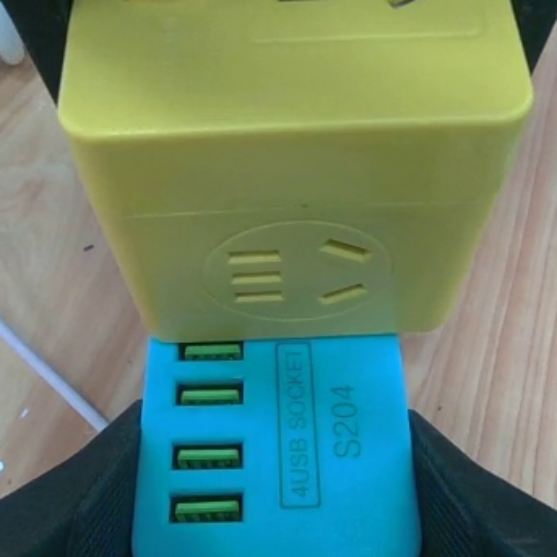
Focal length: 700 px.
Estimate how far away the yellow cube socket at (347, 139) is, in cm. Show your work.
Physical size ≈ 5.6 cm
Edges: (70, 139), (518, 139)
Size in the image = 518 − 70 = 448 px
Distance from the camera = focal length × physical size ÷ size in the image = 700 × 5.6 ÷ 448 = 8.7 cm
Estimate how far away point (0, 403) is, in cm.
16.6
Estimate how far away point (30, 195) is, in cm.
20.0
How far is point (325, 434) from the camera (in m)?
0.123
